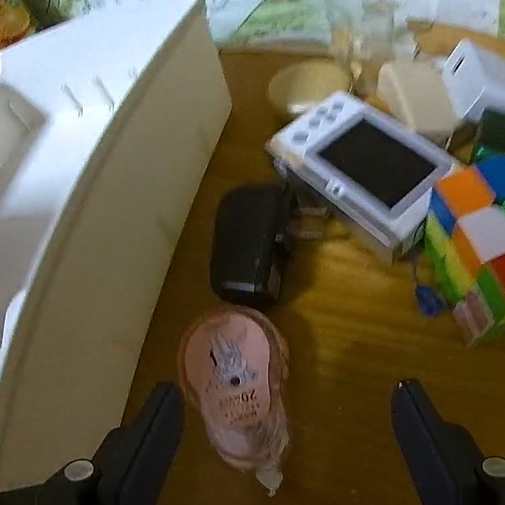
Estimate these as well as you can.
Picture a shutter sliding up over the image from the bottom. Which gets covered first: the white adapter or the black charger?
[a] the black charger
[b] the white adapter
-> a
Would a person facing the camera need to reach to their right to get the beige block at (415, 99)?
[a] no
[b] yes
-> a
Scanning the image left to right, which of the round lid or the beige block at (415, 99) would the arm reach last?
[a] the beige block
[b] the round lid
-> a
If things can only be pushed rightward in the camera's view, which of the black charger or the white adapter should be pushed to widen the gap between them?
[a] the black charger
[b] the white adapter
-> b
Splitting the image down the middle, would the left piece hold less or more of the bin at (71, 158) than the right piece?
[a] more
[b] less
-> a
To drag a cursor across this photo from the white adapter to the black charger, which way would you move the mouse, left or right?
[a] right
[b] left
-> b
